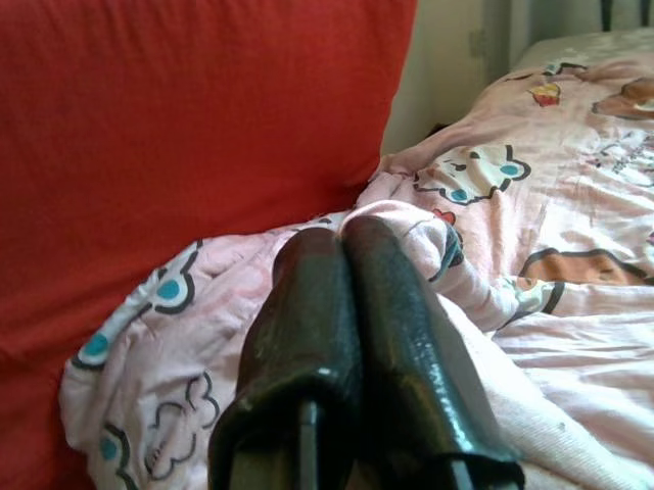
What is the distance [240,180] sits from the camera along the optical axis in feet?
1.67

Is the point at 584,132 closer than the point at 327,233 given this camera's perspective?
No

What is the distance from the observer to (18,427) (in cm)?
42.6

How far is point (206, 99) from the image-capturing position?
0.41 metres

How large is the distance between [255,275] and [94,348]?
0.642ft

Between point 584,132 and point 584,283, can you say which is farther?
point 584,132

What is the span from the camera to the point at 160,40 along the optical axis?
0.34 metres

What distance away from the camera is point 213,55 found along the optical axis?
38.5 centimetres

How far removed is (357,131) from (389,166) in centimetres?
18.5

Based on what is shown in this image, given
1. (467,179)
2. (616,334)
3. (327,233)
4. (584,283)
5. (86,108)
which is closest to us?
(327,233)

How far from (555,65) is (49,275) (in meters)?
1.02

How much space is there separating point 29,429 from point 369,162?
0.61 metres

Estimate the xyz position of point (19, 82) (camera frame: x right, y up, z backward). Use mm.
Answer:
(-213, 112, -286)

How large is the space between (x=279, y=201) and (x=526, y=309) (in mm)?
351

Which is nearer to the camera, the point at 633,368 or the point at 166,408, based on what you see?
the point at 633,368

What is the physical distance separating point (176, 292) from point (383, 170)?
18.62 inches

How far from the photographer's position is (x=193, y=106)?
1.307ft

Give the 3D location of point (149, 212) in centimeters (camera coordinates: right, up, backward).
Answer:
(-18.6, 3.0, -43.7)

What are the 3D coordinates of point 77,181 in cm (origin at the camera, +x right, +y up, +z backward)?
(-21.4, 5.2, -35.4)

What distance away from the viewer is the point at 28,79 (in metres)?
0.29

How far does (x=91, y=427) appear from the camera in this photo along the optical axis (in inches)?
17.41

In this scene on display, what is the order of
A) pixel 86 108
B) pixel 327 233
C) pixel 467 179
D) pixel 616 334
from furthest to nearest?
pixel 467 179 > pixel 616 334 > pixel 86 108 > pixel 327 233

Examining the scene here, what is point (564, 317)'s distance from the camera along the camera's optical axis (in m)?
0.42
